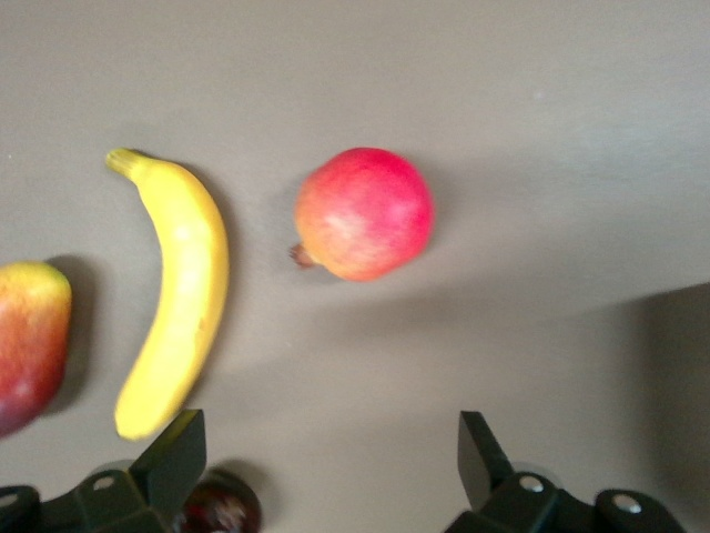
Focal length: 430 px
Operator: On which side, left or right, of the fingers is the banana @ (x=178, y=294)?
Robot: left
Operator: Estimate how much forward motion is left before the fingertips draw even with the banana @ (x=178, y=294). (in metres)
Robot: around 0.098 metres
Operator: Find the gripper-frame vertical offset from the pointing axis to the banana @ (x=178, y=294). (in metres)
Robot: 0.040 metres up
